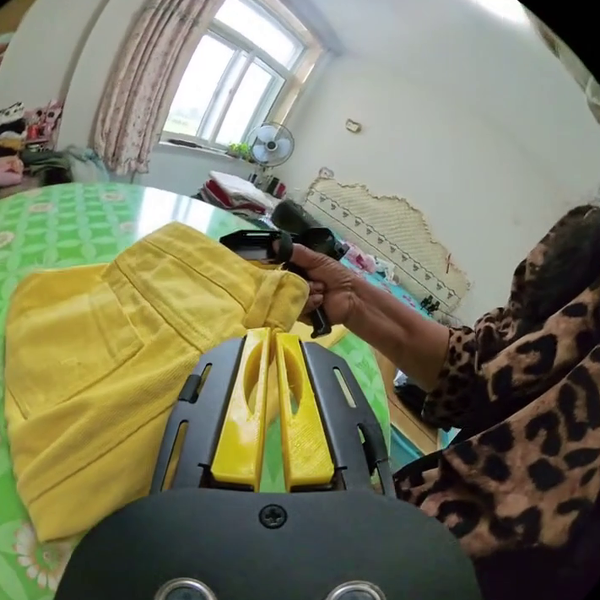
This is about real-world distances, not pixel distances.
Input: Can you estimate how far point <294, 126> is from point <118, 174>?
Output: They're about 242 centimetres apart.
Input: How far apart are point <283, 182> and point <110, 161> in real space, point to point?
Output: Somewhere around 222 centimetres.
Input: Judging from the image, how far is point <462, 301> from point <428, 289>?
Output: I get 48 centimetres.
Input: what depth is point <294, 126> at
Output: Estimated at 284 centimetres.
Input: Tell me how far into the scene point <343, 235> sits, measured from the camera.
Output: Looks like 279 centimetres.
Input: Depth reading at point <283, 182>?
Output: Approximately 309 centimetres.
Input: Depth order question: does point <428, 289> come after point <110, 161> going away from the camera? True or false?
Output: True
